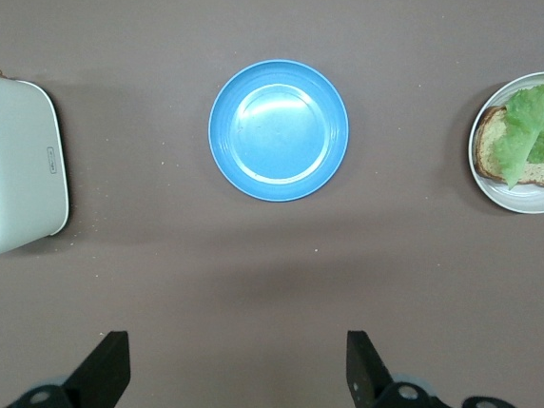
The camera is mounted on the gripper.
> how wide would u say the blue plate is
0.199 metres.
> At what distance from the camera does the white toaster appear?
0.439 metres.
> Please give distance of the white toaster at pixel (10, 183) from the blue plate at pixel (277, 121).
0.352 metres.
